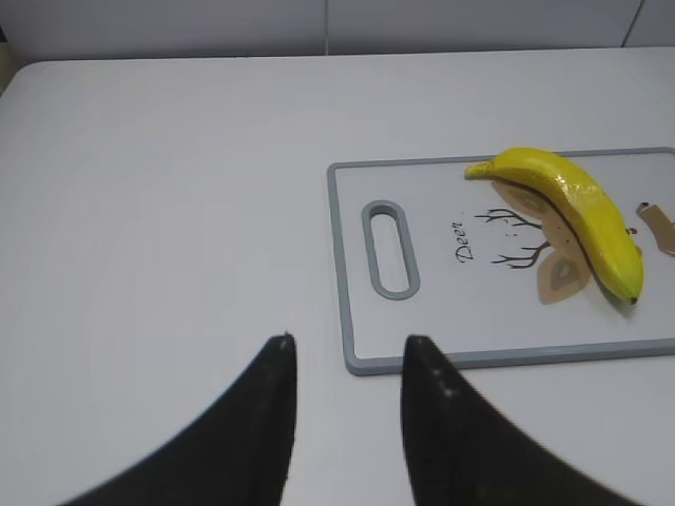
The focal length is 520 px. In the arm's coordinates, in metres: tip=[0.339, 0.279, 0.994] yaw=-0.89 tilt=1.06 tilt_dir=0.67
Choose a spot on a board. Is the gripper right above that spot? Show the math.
Board: pixel (348, 349)
Spot straight below the gripper: below the image
Offset right in the image: about 0.007 m
Offset up in the image: about 0.133 m
Image right, in the arm's axes = (cos(yaw), sin(yaw)) = (cos(-0.89), sin(-0.89)) = (0.629, -0.777)
Image up, in the arm's axes = (-sin(yaw), cos(yaw)) = (0.777, 0.629)
Move = offset right * image right + offset up * image up = 0.007 * (0.629, -0.777) + 0.133 * (0.777, 0.629) = (0.108, 0.078) m
Goal = tip + move = (0.339, 0.279) + (0.108, 0.078) = (0.447, 0.357) m
Distance to move = sqrt(0.108^2 + 0.078^2) = 0.133 m
Lined up (within 0.02 m)? 0.133 >= 0.02, so no
